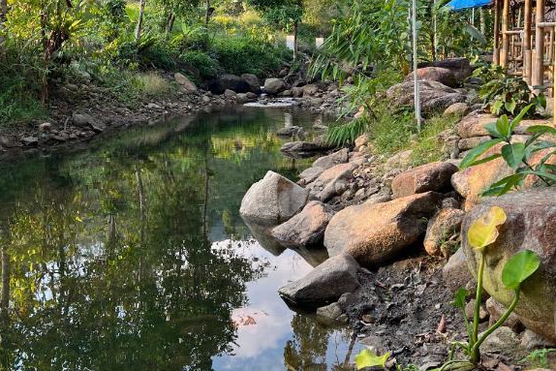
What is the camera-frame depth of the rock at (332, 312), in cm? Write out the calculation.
Opposite edges: (316, 316), (342, 307)
True size across the line of sight ≈ 18.8 cm
Apparent size = √((342 − 316)² + (316 − 307)²) = 28 px
Focal length ≈ 620 px
Depth = focal length × true size / apparent size = 620 × 18.8 / 28 = 416.3 cm
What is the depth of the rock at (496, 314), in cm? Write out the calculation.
Opposite edges: (485, 306), (524, 328)
True size across the line of sight ≈ 25.1 cm
Apparent size = √((524 − 485)² + (328 − 306)²) = 45 px
Depth = focal length × true size / apparent size = 620 × 25.1 / 45 = 345.8 cm
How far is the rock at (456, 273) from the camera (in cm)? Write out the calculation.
Opposite edges: (457, 250), (472, 288)
True size across the line of sight ≈ 27.7 cm
Apparent size = √((472 − 457)² + (288 − 250)²) = 41 px
Depth = focal length × true size / apparent size = 620 × 27.7 / 41 = 418.9 cm
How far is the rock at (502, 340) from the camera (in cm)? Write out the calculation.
Opposite edges: (482, 345), (518, 344)
True size across the line of sight ≈ 19.3 cm
Apparent size = √((518 − 482)² + (345 − 344)²) = 36 px
Depth = focal length × true size / apparent size = 620 × 19.3 / 36 = 332.4 cm
